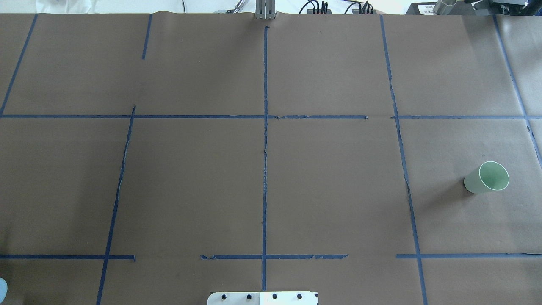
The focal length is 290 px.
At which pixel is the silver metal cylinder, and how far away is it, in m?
(441, 7), 1.076 m
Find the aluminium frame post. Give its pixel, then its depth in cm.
(264, 9), 98.9 cm
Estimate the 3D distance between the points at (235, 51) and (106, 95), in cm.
43.4
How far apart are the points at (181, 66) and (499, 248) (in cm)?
105.9
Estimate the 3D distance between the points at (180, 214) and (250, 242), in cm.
20.5
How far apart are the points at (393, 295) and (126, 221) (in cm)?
71.4
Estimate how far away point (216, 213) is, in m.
0.794
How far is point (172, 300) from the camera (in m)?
0.715
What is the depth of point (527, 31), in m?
1.027
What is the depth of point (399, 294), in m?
0.731
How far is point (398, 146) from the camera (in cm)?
86.5
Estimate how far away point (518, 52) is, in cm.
99.3
